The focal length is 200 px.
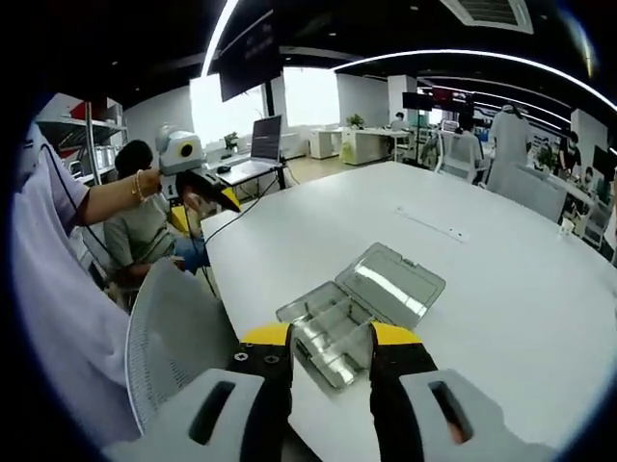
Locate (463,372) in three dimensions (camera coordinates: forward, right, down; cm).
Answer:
(20.2, 21.6, 21.4)

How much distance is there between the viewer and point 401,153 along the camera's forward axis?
4.27 m

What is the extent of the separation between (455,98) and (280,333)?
3129 mm

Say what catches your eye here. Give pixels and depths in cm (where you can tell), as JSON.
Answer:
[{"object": "laptop", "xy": [261, 144], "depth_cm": 98.6}, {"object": "box", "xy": [357, 303], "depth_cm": 31.1}, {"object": "seated person", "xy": [140, 226]}]

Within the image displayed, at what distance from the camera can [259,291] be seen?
0.40 m

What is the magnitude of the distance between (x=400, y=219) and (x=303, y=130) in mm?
4863

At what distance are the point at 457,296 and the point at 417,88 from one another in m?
7.11

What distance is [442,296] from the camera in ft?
1.12

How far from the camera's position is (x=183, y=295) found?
11.48 inches

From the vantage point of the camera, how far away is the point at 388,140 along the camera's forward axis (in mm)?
4165

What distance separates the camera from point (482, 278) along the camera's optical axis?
355 mm

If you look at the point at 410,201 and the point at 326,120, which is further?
the point at 326,120

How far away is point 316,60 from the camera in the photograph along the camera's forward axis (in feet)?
12.21

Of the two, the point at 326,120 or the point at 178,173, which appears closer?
the point at 178,173

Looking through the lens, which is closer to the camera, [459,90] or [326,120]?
[459,90]

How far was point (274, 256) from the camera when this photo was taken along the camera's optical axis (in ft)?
1.65

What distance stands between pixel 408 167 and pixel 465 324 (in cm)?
107.3

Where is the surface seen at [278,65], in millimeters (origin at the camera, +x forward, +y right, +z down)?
(585, -181, -670)
